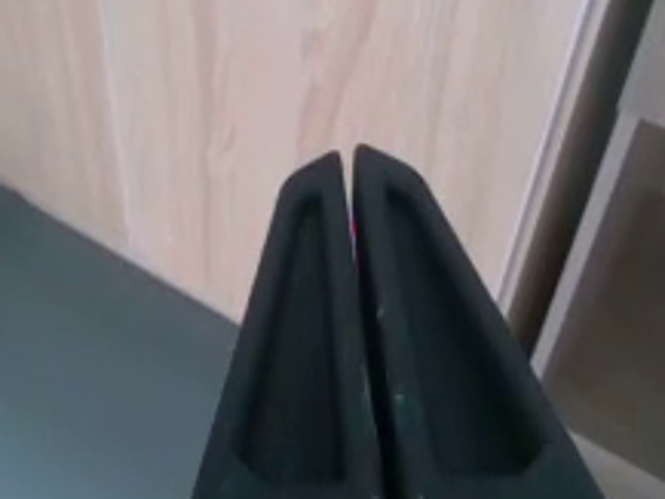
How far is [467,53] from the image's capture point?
707 millimetres

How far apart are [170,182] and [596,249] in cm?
39.8

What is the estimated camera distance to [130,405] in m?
1.048

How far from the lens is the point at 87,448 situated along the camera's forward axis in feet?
3.323

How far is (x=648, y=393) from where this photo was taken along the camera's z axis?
3.398ft

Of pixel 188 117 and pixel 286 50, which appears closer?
pixel 286 50

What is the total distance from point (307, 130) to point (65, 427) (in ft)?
1.381

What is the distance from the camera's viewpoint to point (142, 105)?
36.21 inches

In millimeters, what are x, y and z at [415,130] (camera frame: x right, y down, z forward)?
(61, -88, 775)

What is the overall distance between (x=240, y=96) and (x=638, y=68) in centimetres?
32.3

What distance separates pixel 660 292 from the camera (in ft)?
3.637

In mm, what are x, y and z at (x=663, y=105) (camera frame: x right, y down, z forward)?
(211, -92, 676)

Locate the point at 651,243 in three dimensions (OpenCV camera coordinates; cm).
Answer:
(34.3, -0.5, 114.5)

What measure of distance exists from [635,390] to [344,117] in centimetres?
44.2

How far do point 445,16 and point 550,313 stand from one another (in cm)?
29.1

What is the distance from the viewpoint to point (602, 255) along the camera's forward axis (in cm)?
85.7

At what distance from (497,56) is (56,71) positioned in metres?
0.454

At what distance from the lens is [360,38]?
2.434 ft

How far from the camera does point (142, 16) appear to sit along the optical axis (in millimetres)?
840
